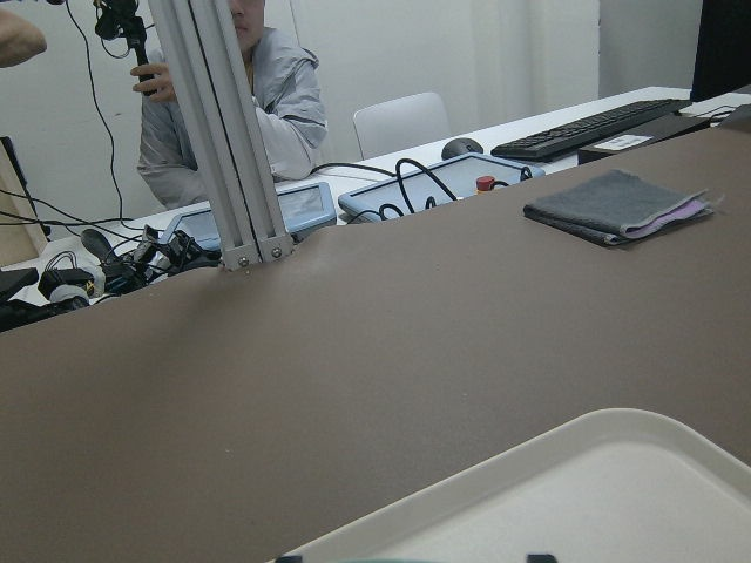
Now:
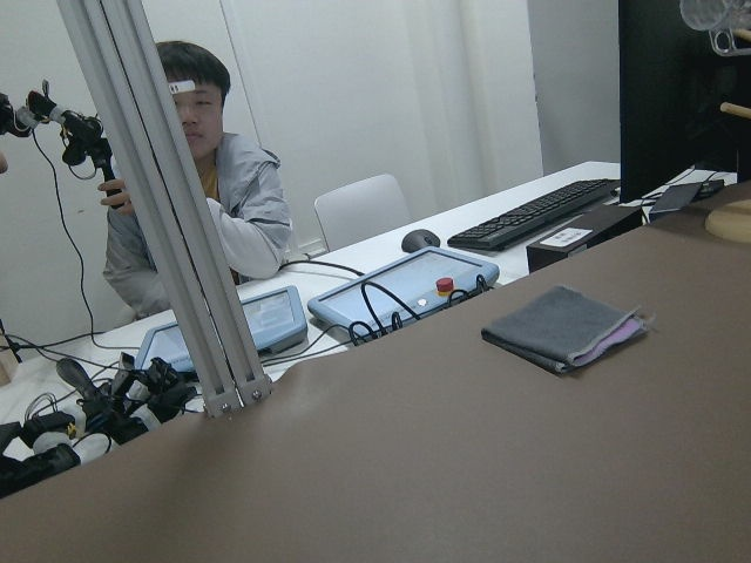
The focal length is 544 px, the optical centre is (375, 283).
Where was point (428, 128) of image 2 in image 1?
[479, 52]
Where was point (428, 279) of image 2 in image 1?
[468, 180]
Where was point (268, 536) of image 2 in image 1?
[276, 368]
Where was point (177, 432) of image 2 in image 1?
[191, 280]
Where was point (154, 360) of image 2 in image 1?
[177, 233]
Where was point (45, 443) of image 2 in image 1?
[61, 294]
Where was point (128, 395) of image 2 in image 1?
[149, 265]
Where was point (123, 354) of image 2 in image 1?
[147, 227]
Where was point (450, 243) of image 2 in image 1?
[493, 153]
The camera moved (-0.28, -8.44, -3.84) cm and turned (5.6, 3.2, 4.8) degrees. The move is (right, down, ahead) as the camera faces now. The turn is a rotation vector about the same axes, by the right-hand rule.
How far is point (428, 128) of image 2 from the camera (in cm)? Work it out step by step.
In image 1: (479, 52)
Lens distortion: small
Corrected for the turn = (479, 52) rotated by (-5.6, -3.2, -4.8) degrees = (428, 108)
Parallax in y = 108 − 128 = -20 px
Pixels from centre = 108 − 283 = -175 px
Depth = (focal length × move down − pixels from centre × move ahead) ÷ parallax = (544 × (-8.44) − (-175) × (-3.84)) ÷ (-20) = (-4591.36 − 672) ÷ (-20) = -5263.36 ÷ (-20) = 263.2 cm
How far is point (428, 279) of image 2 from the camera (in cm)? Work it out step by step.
In image 1: (468, 180)
Lens distortion: small
Corrected for the turn = (468, 180) rotated by (-5.6, -3.2, -4.8) degrees = (429, 229)
Parallax in y = 229 − 279 = -50 px
Pixels from centre = 229 − 283 = -54 px
Depth = (focal length × move down − pixels from centre × move ahead) ÷ parallax = (544 × (-8.44) − (-54) × (-3.84)) ÷ (-50) = (-4591.36 − 207.36) ÷ (-50) = -4798.72 ÷ (-50) = 96.0 cm
